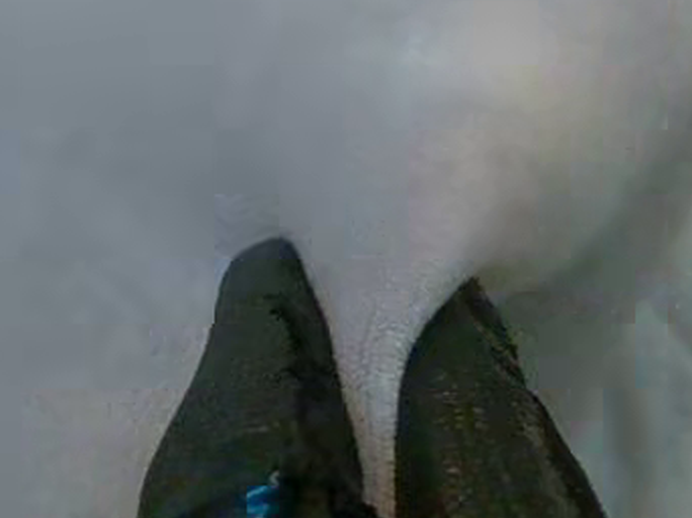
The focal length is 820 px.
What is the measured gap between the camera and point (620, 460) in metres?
0.30

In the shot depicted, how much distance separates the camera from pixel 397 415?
0.225ft

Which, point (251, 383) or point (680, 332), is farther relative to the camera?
point (680, 332)

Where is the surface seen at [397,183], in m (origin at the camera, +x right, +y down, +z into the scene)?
(0.005, -0.007, 0.079)

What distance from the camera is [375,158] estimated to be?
3.27 inches

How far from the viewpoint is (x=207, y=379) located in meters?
0.07

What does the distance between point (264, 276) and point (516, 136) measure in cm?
2.9

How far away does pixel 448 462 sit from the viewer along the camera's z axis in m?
0.06

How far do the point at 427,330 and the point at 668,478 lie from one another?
25.9cm

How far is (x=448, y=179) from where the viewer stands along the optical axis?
0.08m

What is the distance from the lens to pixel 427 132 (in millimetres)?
82

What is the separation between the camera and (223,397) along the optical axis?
0.07m

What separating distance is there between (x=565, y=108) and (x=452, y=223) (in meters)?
0.02

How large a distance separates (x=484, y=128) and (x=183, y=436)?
41 mm

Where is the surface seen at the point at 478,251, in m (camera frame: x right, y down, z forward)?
(0.012, -0.001, 0.077)

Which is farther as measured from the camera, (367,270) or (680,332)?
(680,332)

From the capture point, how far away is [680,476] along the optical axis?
0.976 ft

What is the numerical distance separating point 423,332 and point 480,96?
2.7 centimetres

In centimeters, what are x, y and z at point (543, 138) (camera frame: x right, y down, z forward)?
(2.0, -1.2, 8.6)
